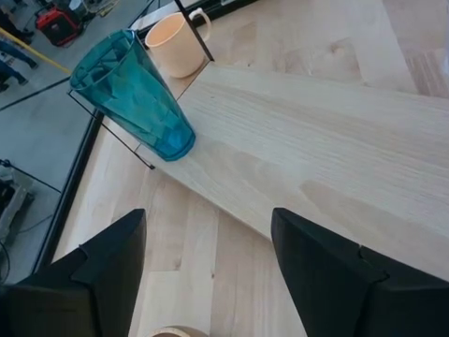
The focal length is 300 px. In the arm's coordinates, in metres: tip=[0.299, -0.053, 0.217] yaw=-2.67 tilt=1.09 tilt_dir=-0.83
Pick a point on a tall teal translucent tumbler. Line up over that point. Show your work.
Tall teal translucent tumbler: pixel (117, 80)
Going straight down, the gripper lands at: (302, 323)
Gap right in the image ~ -0.103 m
Gap up in the image ~ 0.204 m
Image right, in the arm's axes = (cos(yaw), sin(yaw)) = (cos(-2.67), sin(-2.67)) = (-0.891, -0.454)
Image up, in the arm's axes = (-sin(yaw), cos(yaw)) = (0.454, -0.891)
Move = gap right * image right + gap up * image up = -0.103 * (-0.891, -0.454) + 0.204 * (0.454, -0.891) = (0.184, -0.135) m
Target = tip + move = (0.299, -0.053) + (0.184, -0.135) = (0.483, -0.188) m
Distance to move = sqrt(0.184**2 + (-0.135)**2) = 0.228 m
Lined up before moving (within 0.02 m)? 0.228 >= 0.02, so no
